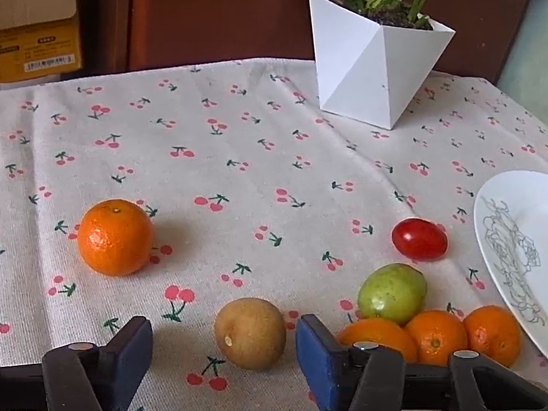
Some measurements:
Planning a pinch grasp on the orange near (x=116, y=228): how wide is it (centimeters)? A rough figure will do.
3 centimeters or so.

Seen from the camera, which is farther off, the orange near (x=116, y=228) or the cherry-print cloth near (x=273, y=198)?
The farther one is the cherry-print cloth.

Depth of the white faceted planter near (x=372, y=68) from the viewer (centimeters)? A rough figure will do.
Somewhere near 29 centimeters.

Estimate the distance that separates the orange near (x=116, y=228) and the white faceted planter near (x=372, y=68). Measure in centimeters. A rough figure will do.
Straight line: 21 centimeters.

